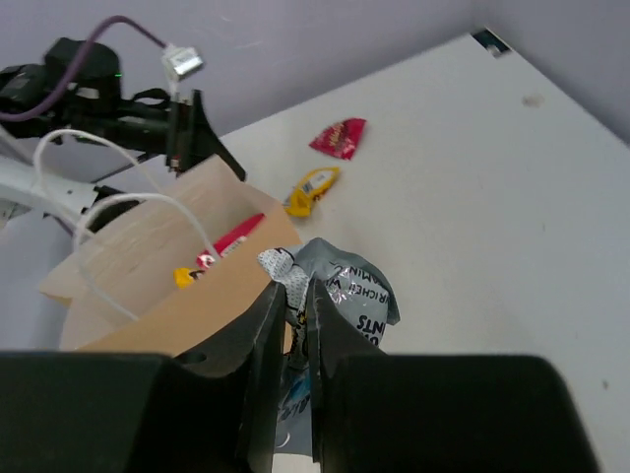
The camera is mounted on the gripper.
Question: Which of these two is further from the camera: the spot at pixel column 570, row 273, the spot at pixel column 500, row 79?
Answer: The spot at pixel column 500, row 79

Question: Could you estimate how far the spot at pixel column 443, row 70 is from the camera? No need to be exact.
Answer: 0.78 m

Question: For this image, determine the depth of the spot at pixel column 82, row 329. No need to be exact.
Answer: 0.34 m

